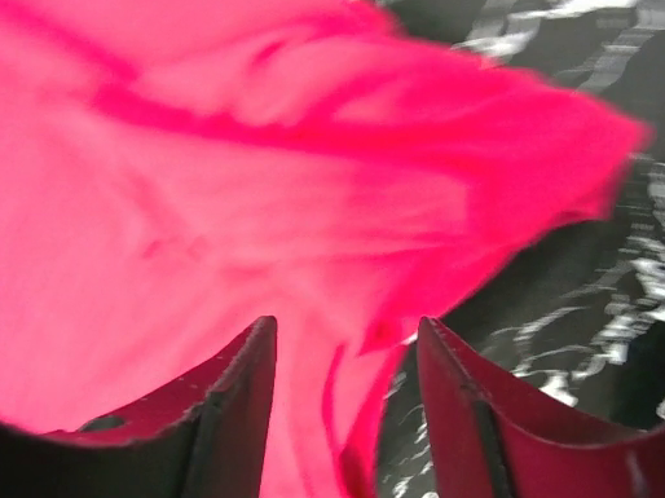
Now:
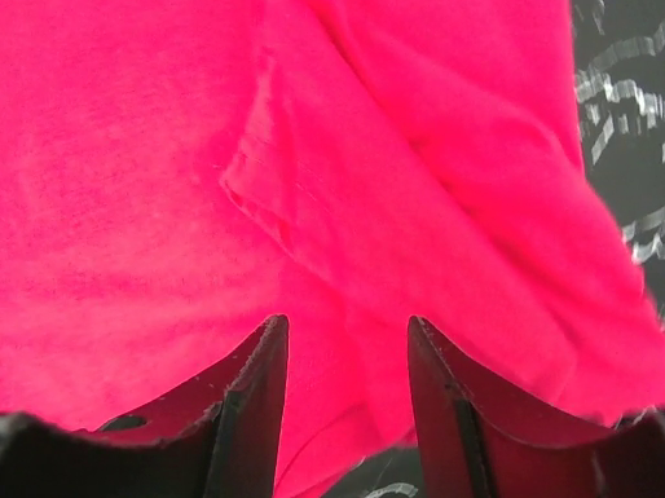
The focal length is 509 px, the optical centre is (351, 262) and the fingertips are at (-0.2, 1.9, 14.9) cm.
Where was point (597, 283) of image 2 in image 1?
[441, 104]
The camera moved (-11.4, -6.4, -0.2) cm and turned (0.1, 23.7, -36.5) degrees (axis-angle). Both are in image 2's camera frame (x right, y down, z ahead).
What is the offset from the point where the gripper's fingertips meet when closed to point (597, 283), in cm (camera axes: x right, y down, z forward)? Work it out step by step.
Match in image 1: (441, 104)
Lens distortion: small
With the camera's turn undone = (441, 104) rotated by (-0.1, -23.7, 36.5) degrees = (317, 127)
Shift in x = 317 - 597 = -280 px
Pixels from centre = 317 - 351 = -34 px
Depth = (focal length · move right - pixels from centre · move ahead) / shift = (509 · (-11.4) - (-34) · (-0.2)) / (-280) = (-5802.6 - 6.8) / (-280) = -5809.4 / (-280) = 20.7 cm
Right of the camera = (x - centre x) · depth / focal length = (597 - 351) · 20.7 / 509 = 10.0 cm
Down from the camera = (y - centre y) · depth / focal length = (283 - 262) · 20.7 / 509 = 0.9 cm
From the fingertips = (right, down, depth) - fingertips = (10.0, 0.9, 20.7) - (-0.2, 1.9, 14.9) = (10.2, -1.0, 5.8) cm
Between the fingers? no
